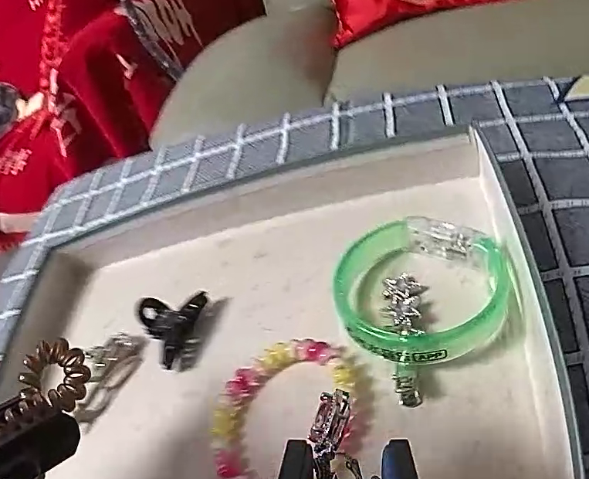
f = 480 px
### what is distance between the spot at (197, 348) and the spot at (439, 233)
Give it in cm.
Roughly 13.0 centimeters in a straight line.

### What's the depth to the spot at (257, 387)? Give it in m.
It's about 0.201 meters away.

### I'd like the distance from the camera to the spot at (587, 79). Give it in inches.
11.1 inches.

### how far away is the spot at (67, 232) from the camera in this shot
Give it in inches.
15.4 inches.

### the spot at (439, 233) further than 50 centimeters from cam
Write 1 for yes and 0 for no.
0

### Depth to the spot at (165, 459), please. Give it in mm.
Roughly 193 millimeters.

